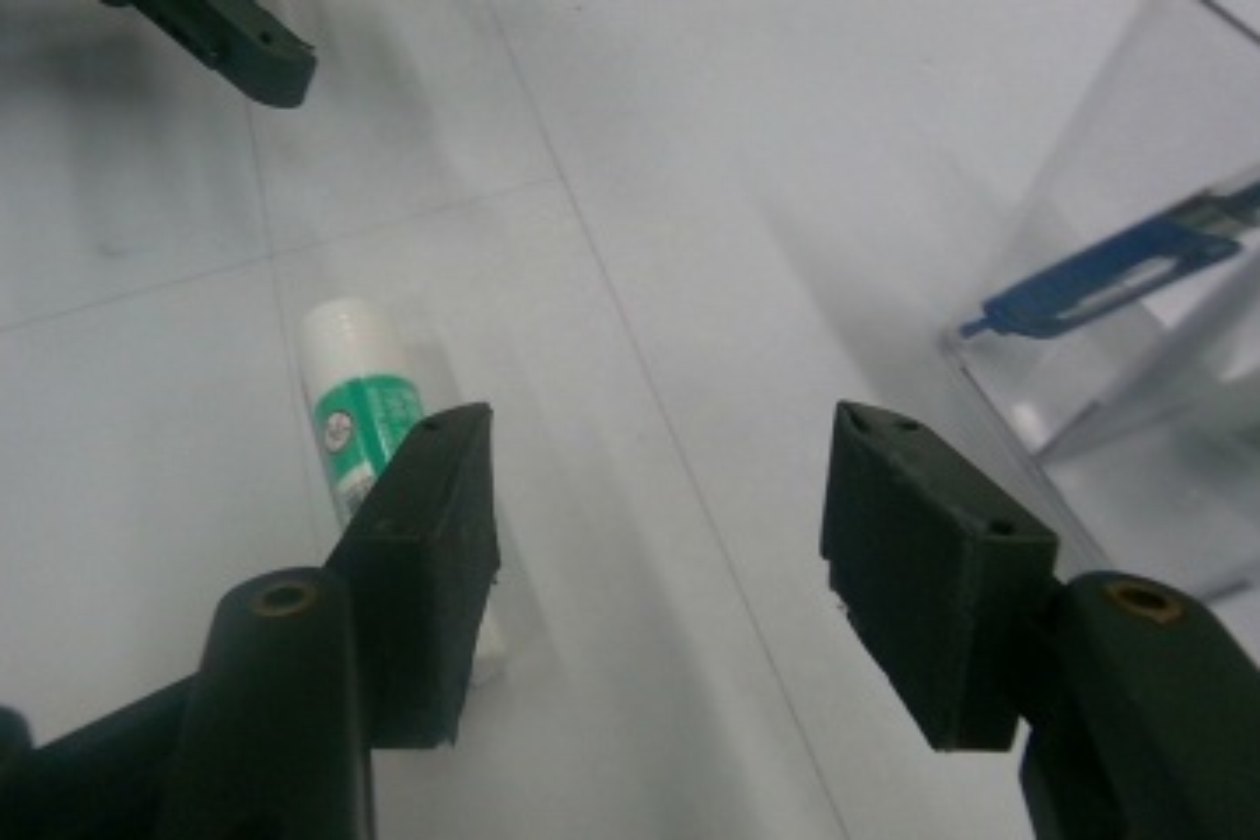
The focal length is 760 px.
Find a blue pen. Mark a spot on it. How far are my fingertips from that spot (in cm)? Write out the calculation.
Where the fingertips would meet: pixel (653, 477), depth ≈ 11.2 cm
Blue pen: pixel (1174, 243), depth ≈ 12.8 cm
Forward = object depth - fingertip depth = 12.8 - 11.2 = 1.6 cm
Right of the fingertips ≈ 9.0 cm
Down from the fingertips ≈ -3.8 cm
Straight-line distance = √(forward² + right² + down²) = √(1.6² + 9.0² + (-3.8)²) = 9.9 cm
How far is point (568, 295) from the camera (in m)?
0.22
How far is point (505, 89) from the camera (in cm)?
25.9
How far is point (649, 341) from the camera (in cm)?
20.9
